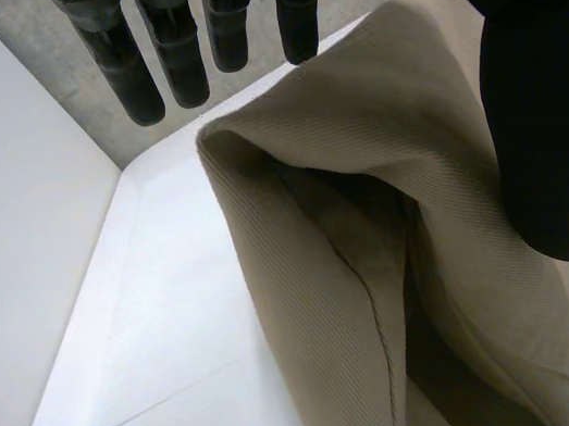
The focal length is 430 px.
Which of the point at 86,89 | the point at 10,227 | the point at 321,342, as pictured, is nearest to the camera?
the point at 321,342

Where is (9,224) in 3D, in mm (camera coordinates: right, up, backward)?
(-279, -12, -445)

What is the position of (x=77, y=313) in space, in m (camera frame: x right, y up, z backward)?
(-0.209, -0.102, -0.443)

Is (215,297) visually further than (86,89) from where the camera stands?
No

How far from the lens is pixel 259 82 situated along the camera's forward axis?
27.66 inches

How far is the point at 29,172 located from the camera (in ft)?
1.703

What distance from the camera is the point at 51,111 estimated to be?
2.109 ft

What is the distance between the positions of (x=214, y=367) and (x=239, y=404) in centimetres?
3.9

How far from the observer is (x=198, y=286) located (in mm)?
357

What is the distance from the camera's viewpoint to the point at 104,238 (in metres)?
0.547

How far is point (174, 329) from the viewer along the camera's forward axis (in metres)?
0.332

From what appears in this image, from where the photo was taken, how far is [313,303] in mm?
105

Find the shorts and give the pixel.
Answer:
(393, 159)

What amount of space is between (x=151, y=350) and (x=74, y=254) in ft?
0.785

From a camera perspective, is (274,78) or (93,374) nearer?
(93,374)

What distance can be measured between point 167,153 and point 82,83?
173 millimetres

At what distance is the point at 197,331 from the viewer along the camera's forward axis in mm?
316

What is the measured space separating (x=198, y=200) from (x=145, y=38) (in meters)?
0.324
